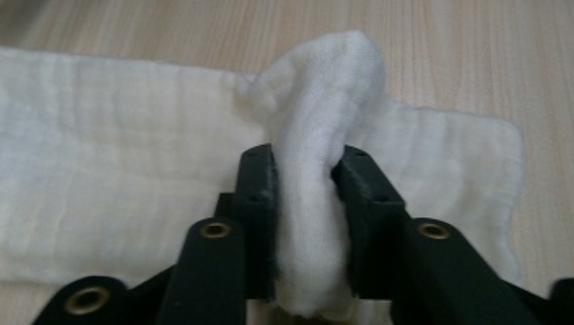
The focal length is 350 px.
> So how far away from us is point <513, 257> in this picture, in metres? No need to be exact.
It's about 0.10 metres away.
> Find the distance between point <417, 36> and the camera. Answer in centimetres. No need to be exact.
14 centimetres, roughly.
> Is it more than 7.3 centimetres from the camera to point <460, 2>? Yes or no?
yes
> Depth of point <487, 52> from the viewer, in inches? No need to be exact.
Roughly 6 inches.
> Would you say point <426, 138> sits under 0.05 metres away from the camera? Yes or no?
no
